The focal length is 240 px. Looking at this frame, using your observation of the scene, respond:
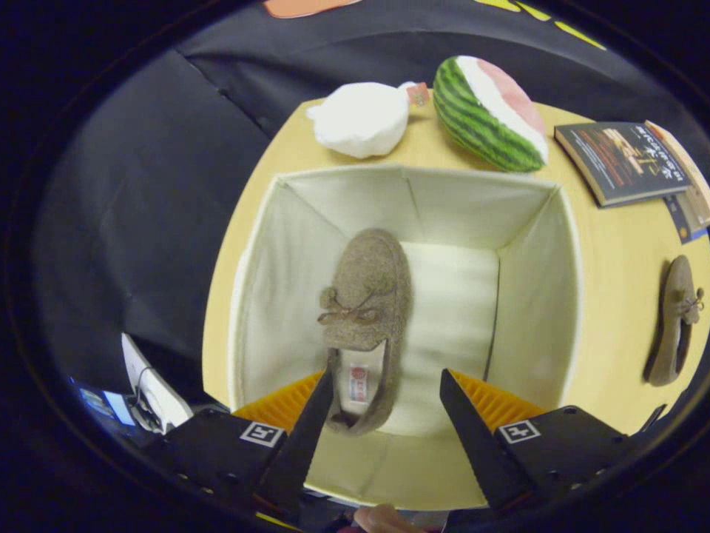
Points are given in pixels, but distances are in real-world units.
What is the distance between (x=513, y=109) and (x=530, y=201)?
0.194 m

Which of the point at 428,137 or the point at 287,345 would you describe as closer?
the point at 287,345

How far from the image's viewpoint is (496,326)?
0.209 meters

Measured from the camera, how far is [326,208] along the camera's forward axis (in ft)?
0.672

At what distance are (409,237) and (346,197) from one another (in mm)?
105

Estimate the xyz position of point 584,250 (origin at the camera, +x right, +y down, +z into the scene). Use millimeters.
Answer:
(300, -27, 204)

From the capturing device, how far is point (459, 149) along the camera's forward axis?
0.989 ft

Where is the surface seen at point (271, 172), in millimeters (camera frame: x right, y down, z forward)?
(-166, -204, 404)

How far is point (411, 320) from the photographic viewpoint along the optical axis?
246 millimetres

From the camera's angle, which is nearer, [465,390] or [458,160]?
[465,390]

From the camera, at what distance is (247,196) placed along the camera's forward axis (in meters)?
0.403

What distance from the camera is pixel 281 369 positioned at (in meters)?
0.164

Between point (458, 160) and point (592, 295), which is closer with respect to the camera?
point (592, 295)

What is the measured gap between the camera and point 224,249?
38.0 cm

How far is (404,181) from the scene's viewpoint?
0.139 m

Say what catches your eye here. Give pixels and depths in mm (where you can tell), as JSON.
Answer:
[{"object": "open storage box", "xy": [260, 296], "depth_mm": 152}, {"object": "bench", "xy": [614, 296]}]

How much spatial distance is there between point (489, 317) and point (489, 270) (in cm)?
6.1

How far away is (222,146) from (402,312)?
795 millimetres
